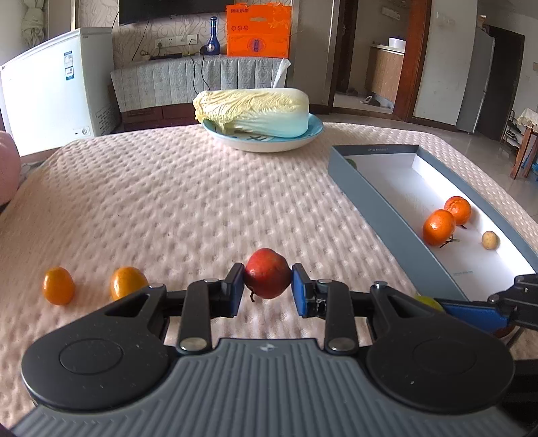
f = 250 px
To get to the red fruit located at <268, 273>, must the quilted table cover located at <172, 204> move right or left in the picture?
Right
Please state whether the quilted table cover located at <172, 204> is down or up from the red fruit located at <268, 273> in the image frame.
Up
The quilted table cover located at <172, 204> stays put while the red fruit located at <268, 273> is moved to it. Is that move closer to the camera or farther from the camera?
Farther
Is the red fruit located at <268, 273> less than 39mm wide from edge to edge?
Yes
